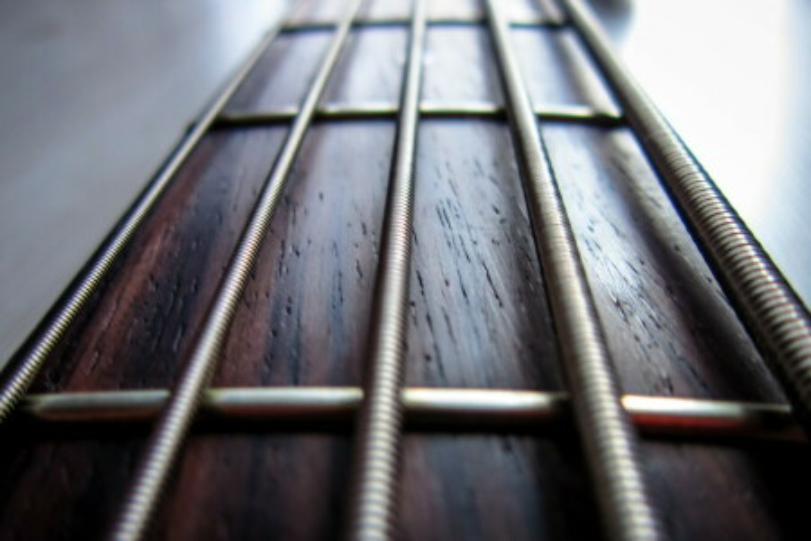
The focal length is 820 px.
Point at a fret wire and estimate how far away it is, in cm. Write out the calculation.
Pixel: (422, 410)
Edges: (22, 404), (801, 431)
Span in pixels = √((801 - 22)² + (431 - 404)²) = 779 px
Real span ≈ 6.2 cm
Depth = focal length · real span / span in pixels = 820 · 6.2 / 779 = 6.5 cm
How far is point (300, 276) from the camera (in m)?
0.081
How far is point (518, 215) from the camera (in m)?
0.088
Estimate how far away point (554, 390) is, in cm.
6.6
